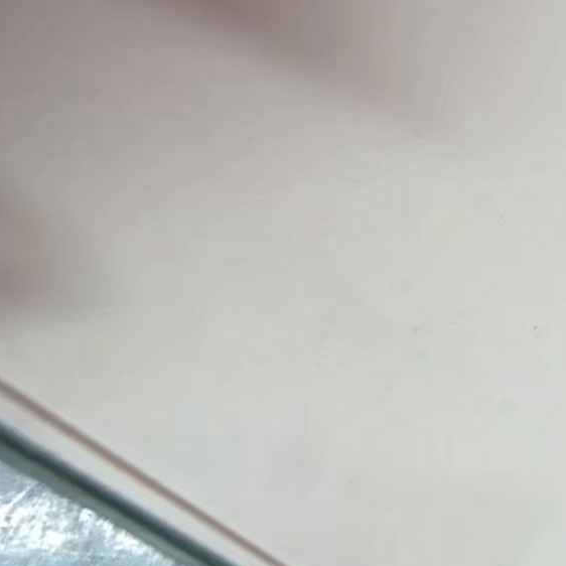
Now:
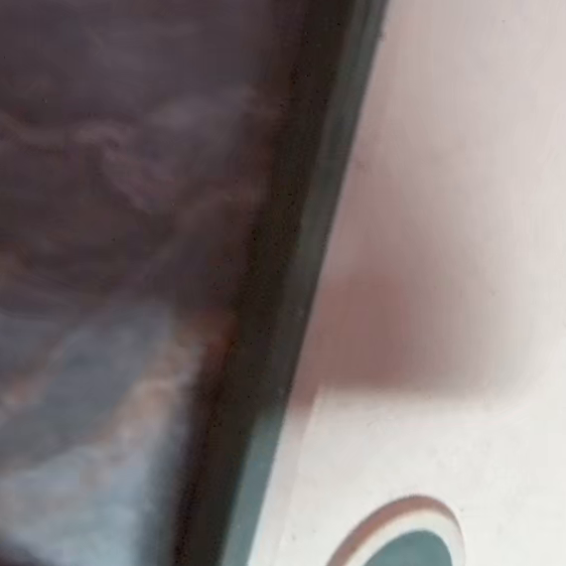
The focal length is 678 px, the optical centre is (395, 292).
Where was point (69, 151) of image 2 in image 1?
out of view
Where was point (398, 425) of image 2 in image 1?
out of view
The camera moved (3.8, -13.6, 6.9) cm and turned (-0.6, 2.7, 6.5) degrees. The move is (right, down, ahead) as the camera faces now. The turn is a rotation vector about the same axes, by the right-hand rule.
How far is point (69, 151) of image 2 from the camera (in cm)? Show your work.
Match in image 1: out of view, so can't triangulate
Estimated depth ≈ 7.8 cm
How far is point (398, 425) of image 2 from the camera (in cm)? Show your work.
Match in image 1: out of view, so can't triangulate
Estimated depth ≈ 11.4 cm
